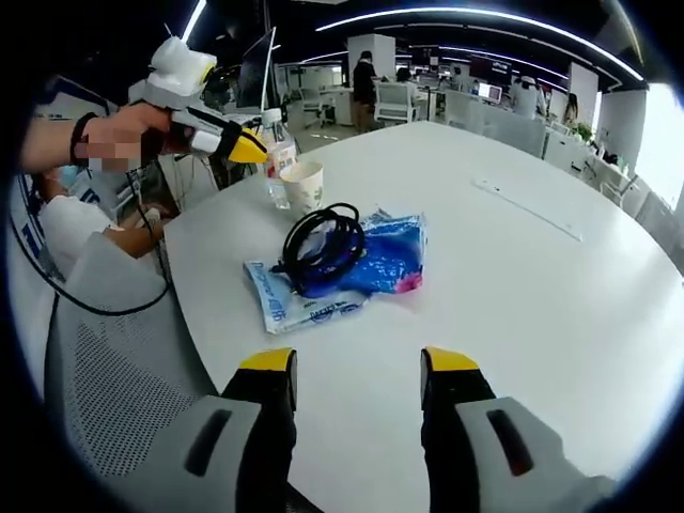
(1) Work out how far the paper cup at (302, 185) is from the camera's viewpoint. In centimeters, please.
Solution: ~30.2 centimeters
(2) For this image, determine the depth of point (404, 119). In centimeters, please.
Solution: ~246.6 centimeters
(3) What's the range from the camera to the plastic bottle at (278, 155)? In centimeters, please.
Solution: ~32.1 centimeters
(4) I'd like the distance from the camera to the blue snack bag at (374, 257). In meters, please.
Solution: ~0.263 meters
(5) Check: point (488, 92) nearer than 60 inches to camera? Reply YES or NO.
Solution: NO
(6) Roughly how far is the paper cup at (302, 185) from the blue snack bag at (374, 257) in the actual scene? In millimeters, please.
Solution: ~143 millimeters
